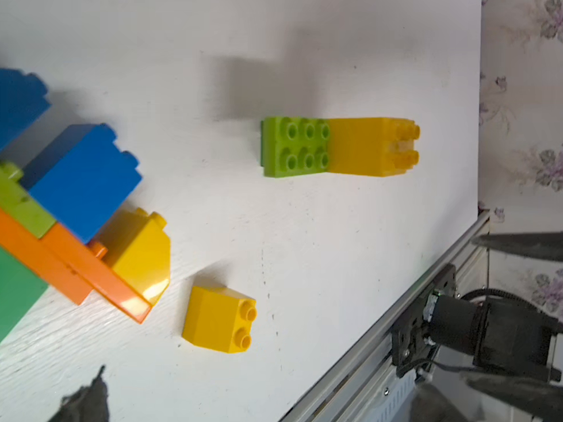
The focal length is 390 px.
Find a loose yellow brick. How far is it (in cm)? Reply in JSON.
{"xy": [219, 318], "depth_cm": 24.0}
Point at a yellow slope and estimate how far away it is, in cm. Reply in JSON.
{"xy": [140, 256], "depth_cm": 18.5}
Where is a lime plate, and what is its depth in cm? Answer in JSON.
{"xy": [295, 144], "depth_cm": 22.0}
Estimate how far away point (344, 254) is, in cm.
37.9
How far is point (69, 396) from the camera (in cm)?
19.8
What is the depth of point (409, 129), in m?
0.24
